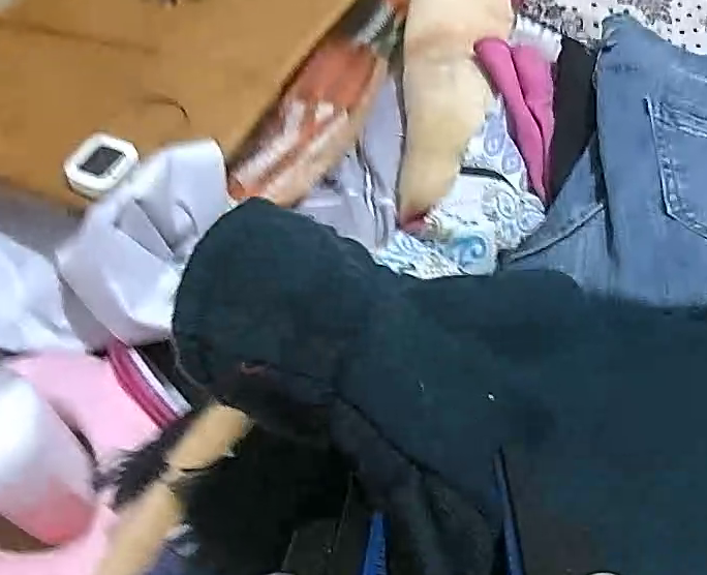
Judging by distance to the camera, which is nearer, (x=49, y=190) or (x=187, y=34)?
(x=49, y=190)

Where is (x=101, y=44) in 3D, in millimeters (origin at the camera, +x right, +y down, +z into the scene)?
(-221, -206, 488)

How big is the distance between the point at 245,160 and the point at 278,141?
0.113 ft

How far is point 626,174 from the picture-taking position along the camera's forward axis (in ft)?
1.150

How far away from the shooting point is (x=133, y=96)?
17.72 inches

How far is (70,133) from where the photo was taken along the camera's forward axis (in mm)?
423

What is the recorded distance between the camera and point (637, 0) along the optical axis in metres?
0.545

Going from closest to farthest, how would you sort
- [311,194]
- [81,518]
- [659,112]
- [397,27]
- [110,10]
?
[81,518], [659,112], [311,194], [110,10], [397,27]

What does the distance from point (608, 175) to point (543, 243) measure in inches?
2.55

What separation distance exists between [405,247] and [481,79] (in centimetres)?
18.5

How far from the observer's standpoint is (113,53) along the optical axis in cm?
48.2

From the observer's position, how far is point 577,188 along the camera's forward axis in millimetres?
361

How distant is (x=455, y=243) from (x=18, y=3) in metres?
0.510

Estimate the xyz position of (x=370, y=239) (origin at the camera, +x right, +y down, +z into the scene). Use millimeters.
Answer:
(11, -30, 402)

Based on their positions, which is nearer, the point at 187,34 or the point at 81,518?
the point at 81,518

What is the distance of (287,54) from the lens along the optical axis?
0.496 m

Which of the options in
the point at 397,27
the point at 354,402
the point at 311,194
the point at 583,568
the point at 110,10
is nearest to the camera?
the point at 583,568

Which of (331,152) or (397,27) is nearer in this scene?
(331,152)

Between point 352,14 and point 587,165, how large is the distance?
32.0 centimetres

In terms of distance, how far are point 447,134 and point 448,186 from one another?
1.88 inches

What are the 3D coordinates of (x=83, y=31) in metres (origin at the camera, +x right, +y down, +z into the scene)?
(-0.247, -0.226, 0.500)

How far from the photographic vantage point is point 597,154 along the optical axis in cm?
37.4

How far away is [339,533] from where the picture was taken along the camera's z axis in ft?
0.301
